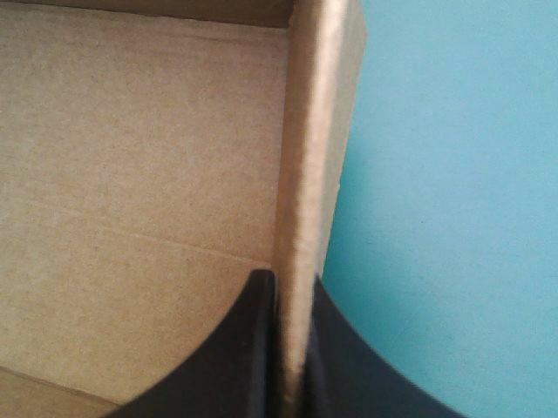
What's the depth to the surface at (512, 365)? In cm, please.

22 cm

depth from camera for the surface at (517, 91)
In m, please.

0.24 m

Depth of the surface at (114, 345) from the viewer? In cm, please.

18 cm

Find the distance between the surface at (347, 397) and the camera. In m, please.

0.06 m

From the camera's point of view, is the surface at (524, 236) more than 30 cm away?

no

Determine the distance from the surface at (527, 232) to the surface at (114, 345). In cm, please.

21 cm

